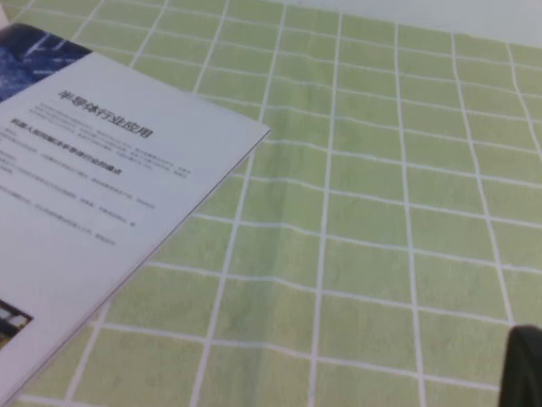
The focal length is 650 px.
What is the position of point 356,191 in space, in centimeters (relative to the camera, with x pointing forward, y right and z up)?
(38.5, 5.1, 0.7)

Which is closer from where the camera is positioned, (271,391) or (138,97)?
(271,391)

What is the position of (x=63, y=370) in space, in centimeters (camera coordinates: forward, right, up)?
(27.2, -8.5, -6.9)

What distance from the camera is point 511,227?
379mm

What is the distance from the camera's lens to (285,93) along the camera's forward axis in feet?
1.514

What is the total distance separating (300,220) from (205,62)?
17.9 cm

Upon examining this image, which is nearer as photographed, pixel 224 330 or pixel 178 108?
pixel 224 330

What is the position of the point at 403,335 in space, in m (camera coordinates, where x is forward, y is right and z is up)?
(0.307, 0.063, -0.063)

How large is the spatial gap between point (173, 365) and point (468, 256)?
0.173 metres

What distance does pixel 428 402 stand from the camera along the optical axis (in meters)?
0.281

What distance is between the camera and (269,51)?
505 millimetres

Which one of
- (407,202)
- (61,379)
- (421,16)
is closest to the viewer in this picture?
(61,379)

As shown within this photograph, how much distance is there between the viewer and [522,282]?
13.59 inches

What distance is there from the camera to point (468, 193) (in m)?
0.399

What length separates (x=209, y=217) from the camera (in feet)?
1.156

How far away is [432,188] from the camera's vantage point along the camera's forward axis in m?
0.398

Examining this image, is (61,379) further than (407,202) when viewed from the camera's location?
No

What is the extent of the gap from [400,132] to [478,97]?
93 millimetres

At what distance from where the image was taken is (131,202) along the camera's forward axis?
13.91 inches

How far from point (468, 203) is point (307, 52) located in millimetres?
194

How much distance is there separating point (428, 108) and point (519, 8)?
6.41 inches

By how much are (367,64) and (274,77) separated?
8.4cm

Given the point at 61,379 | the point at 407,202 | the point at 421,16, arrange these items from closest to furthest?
1. the point at 61,379
2. the point at 407,202
3. the point at 421,16
